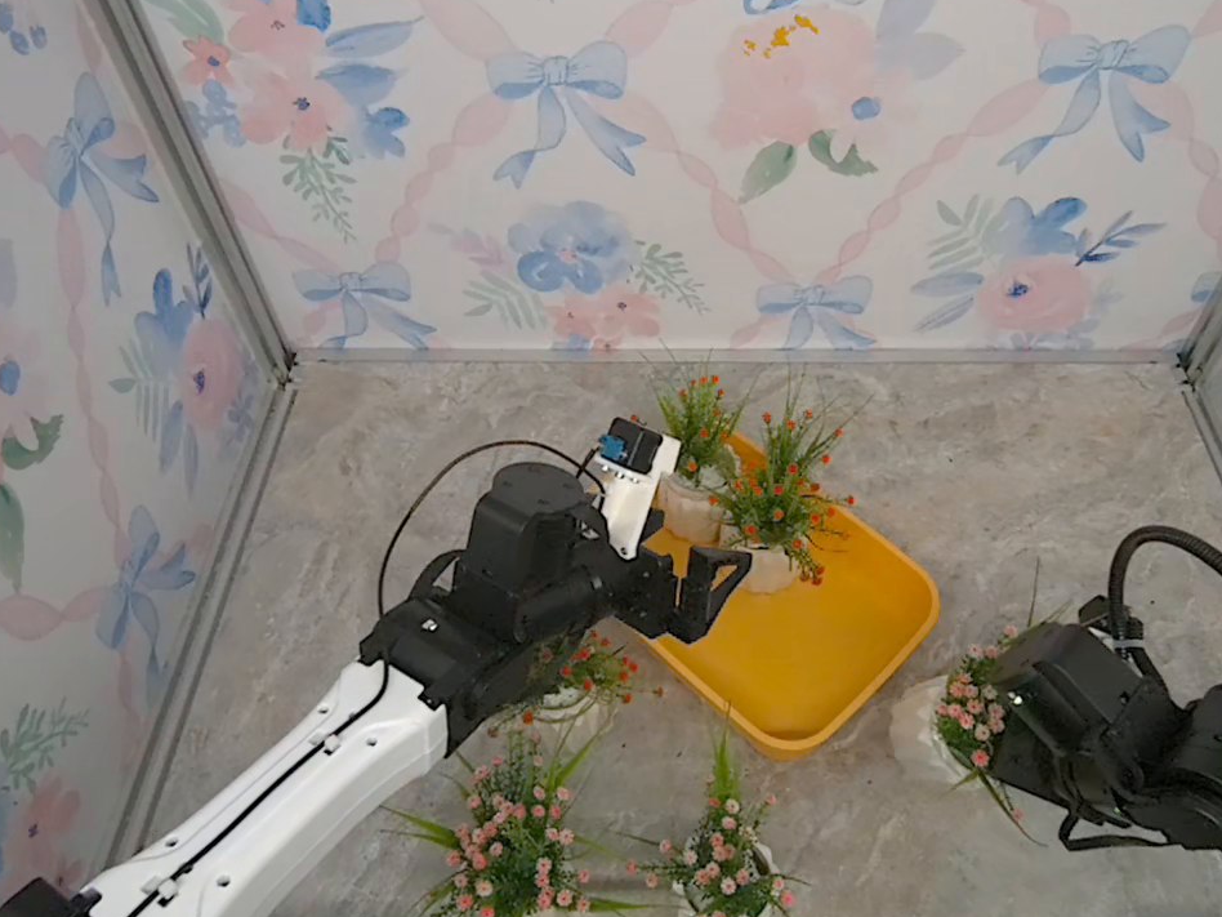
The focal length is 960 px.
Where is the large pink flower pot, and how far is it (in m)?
(516, 855), 0.693 m
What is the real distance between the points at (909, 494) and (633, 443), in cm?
53.4
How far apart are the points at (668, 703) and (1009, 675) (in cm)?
43.1
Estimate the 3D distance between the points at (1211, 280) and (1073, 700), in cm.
82.8
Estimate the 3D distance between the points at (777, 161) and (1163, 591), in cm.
61.7
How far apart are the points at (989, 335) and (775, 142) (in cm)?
41.1
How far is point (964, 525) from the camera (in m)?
1.069
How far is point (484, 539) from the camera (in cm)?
57.5
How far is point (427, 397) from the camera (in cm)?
118.8
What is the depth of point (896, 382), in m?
1.209
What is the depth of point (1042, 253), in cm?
115.2
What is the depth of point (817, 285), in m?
1.187
